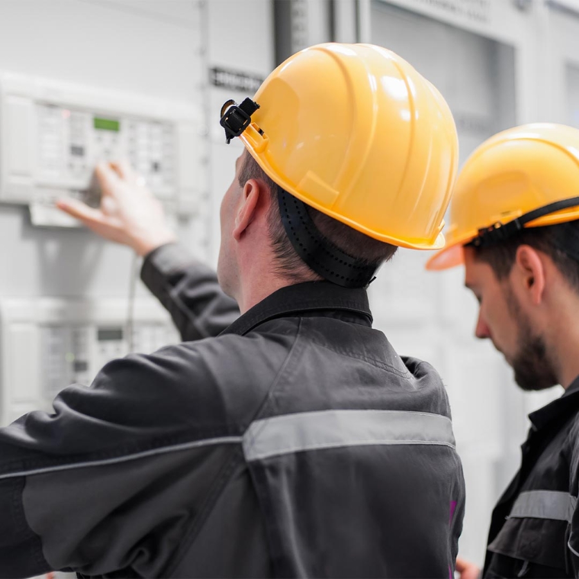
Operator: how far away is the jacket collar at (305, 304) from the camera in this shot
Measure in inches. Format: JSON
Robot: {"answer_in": 54}
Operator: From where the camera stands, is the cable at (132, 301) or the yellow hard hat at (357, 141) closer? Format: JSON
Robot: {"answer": "yellow hard hat"}
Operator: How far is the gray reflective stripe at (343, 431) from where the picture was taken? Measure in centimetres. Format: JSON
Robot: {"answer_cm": 129}
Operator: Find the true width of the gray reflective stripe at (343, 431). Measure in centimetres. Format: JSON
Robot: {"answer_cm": 4}
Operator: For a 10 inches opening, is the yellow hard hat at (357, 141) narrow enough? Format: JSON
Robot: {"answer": true}
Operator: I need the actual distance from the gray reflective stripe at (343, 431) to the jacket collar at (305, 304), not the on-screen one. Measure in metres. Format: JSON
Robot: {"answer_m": 0.17}
